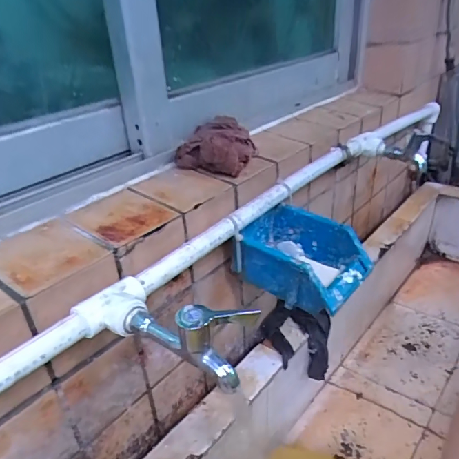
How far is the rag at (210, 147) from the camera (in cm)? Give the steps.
Endpoints: (175, 150), (257, 149)
True size ≈ 11.8 cm
Size in pixels = √((257 − 175)² + (150 − 149)²) = 82 px
Focal length ≈ 420 px
Distance from the camera = focal length × true size / size in pixels = 420 × 11.8 / 82 = 60.4 cm
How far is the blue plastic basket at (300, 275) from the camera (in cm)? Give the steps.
Endpoints: (249, 224), (355, 290)
True size ≈ 17.4 cm
Size in pixels = √((355 − 249)² + (290 − 224)²) = 125 px
Distance from the camera = focal length × true size / size in pixels = 420 × 17.4 / 125 = 58.5 cm
